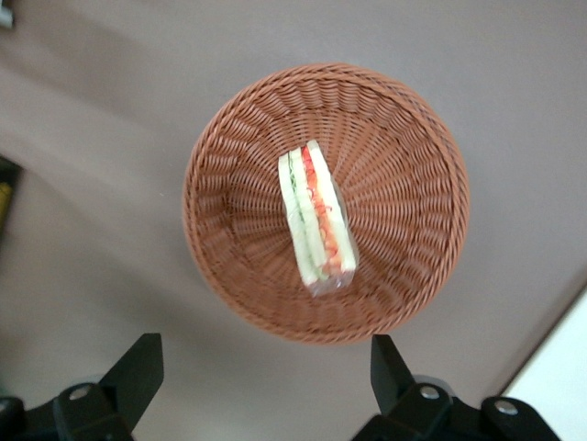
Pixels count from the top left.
**Which side edge, right or left, could the basket at (414, 183) reach only after the longer sideways trip?**
left

**If the tray at (562, 387) gets towed away from the middle of the image, which side goes first, left or right?**
right

